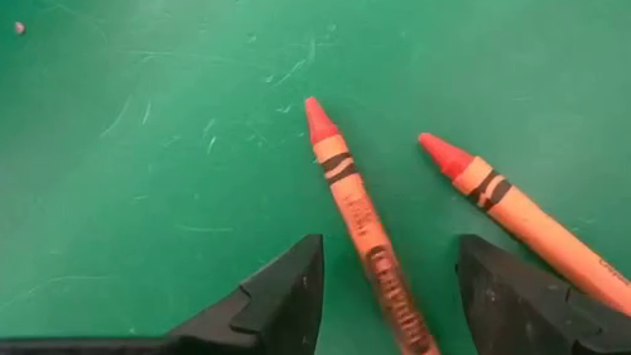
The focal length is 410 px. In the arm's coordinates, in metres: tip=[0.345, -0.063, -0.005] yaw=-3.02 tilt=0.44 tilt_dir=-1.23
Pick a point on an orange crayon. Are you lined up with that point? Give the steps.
Orange crayon: pixel (371, 241)
Spot straight below the gripper: (392, 253)
Error right in the image ≈ -0.005 m
Error up in the image ≈ 0.004 m
Image right, in the arm's axes = (cos(yaw), sin(yaw)) = (cos(-3.02), sin(-3.02)) = (-0.993, -0.121)
Image up, in the arm's axes = (-sin(yaw), cos(yaw)) = (0.121, -0.993)
Move = error right · image right + error up · image up = -0.005 · (-0.993, -0.121) + 0.004 · (0.121, -0.993) = (0.005, -0.003) m
Goal = tip + move = (0.345, -0.063) + (0.005, -0.003) = (0.350, -0.066) m
Length of the move = √(0.005² + (-0.003)²) = 0.006 m
Lined up (within 0.02 m)? 0.006 < 0.02, so yes
